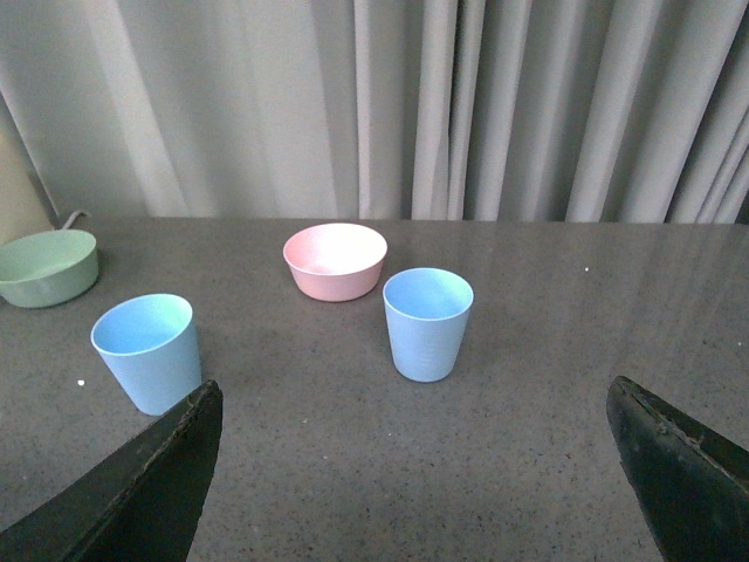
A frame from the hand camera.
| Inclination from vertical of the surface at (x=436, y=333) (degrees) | 9 |
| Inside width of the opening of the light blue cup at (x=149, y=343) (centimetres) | 6.8 |
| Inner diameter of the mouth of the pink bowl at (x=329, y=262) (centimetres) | 11.2 |
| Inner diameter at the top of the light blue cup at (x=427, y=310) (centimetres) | 7.2 |
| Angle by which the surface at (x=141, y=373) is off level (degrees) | 81 |
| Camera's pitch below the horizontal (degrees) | 33 |
